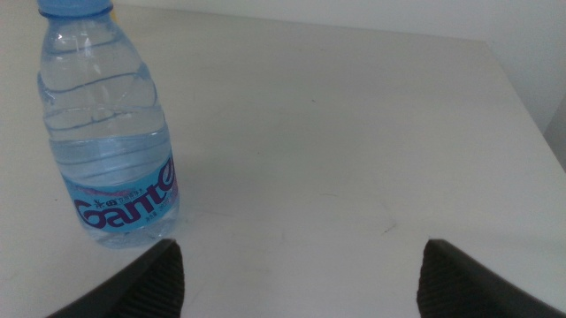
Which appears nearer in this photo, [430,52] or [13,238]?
[13,238]

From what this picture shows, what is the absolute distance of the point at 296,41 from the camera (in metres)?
0.54

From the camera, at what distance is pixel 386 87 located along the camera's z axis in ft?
1.48

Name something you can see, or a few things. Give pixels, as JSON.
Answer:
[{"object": "water bottle", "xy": [109, 132]}]

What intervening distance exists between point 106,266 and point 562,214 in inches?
12.98

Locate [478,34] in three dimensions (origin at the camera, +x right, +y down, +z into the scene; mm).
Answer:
(278, -177, 574)

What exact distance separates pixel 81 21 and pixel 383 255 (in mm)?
222

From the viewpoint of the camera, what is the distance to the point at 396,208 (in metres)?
0.30

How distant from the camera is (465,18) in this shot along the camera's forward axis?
0.56 m

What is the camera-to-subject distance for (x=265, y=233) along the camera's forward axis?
28.1 cm

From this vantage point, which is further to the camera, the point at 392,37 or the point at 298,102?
the point at 392,37

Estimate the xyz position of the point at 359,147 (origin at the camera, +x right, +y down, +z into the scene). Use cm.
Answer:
(6.9, -1.1, 36.4)

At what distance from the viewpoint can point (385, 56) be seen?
51.6 cm

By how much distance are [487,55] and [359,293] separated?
0.43 m

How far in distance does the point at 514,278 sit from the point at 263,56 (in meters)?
0.36

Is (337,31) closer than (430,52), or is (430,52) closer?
(430,52)

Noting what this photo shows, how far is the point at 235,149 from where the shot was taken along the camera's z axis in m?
0.35

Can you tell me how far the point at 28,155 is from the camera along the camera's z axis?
0.33 metres
